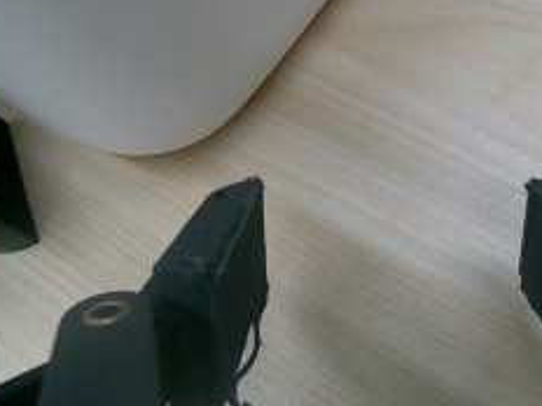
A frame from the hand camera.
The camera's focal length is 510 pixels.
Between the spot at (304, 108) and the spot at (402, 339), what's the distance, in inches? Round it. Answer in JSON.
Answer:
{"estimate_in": 3}
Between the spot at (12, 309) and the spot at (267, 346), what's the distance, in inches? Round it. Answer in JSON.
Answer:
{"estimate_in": 3}
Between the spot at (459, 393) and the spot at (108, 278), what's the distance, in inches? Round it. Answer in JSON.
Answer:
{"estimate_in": 4}
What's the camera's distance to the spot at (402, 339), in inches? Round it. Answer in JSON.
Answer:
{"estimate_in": 4}
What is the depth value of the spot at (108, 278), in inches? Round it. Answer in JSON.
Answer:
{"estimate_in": 5}
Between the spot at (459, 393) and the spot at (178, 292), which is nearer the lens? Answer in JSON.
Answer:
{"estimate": "spot at (178, 292)"}
